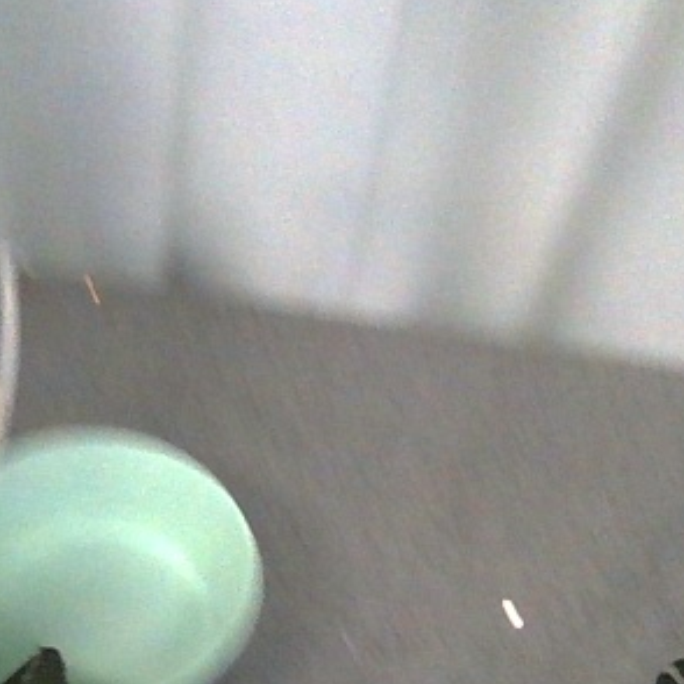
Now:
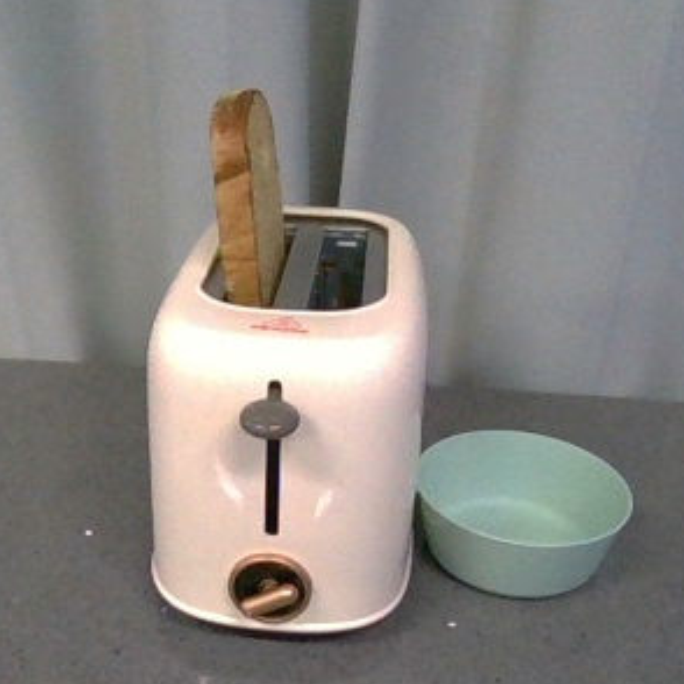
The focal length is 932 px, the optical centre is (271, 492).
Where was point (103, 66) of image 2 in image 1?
out of view
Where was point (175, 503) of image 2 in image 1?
out of view
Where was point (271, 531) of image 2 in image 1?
out of view
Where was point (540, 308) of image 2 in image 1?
[268, 191]
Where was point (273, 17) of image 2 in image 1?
out of view
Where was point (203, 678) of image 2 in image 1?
out of view
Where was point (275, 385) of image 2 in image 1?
out of view
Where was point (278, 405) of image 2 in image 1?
out of view
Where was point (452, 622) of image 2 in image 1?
out of view
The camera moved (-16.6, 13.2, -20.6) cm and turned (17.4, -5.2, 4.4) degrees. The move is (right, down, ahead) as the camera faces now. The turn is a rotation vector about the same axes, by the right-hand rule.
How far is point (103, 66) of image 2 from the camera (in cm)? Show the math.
Match in image 1: out of view, so can't triangulate
Estimated depth ≈ 64.5 cm
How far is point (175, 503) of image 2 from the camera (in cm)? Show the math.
Match in image 1: out of view, so can't triangulate
Estimated depth ≈ 43.1 cm
